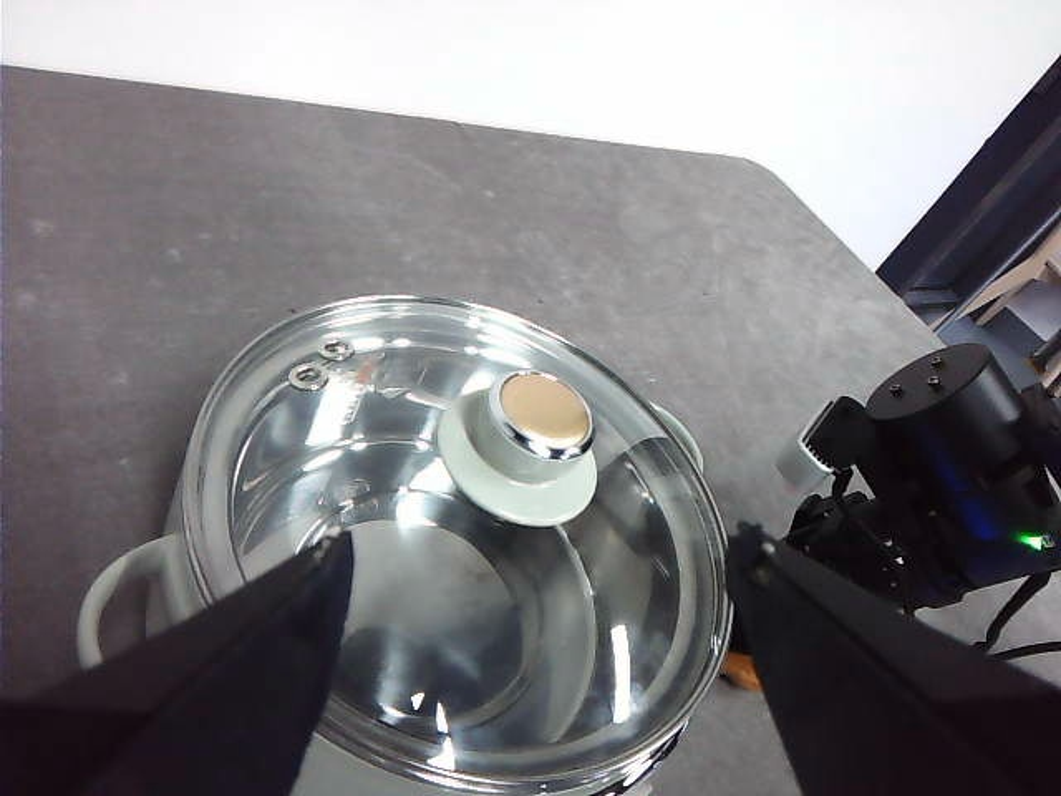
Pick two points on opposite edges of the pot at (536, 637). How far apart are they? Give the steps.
Actual size: about 22.2 cm
Opposite edges: (196, 425), (686, 720)
Apparent size = sqrt((686 - 196)^2 + (720 - 425)^2) = 572 px
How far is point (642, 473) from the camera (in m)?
0.399
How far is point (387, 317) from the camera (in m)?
0.376
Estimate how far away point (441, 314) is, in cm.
39.2
